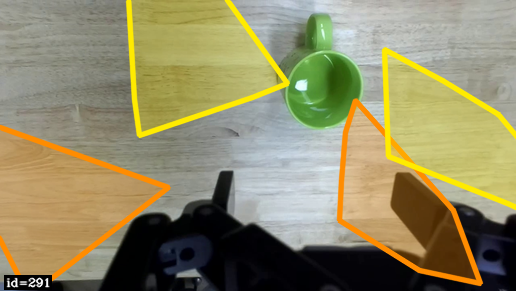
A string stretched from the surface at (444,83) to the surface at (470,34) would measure 0.068 m.
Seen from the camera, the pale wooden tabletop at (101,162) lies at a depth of 0.447 m.
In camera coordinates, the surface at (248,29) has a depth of 0.382 m.
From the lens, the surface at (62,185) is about 0.461 m away.
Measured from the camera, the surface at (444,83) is 0.417 m away.
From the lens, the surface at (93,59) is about 0.390 m away.
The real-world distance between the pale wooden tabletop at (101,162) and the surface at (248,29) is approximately 0.292 m.
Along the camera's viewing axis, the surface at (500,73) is 0.414 m out.
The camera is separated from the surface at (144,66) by 0.395 m.
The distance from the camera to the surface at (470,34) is 0.393 m.
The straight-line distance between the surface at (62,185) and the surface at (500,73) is 0.665 m.
